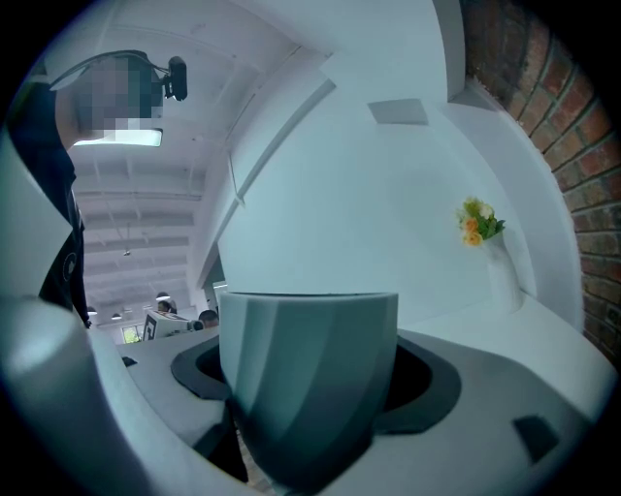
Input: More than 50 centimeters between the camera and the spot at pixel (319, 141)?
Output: yes
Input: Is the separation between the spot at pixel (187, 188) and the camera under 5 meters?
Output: yes
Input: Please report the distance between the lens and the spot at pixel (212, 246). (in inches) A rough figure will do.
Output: The spot at pixel (212, 246) sits about 80 inches away.
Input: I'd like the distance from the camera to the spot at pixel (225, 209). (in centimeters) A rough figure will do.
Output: It's about 152 centimeters away.
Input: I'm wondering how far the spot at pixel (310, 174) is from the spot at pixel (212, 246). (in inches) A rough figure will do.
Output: It's about 79 inches.
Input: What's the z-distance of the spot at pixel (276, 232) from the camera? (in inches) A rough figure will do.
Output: It's 41 inches away.
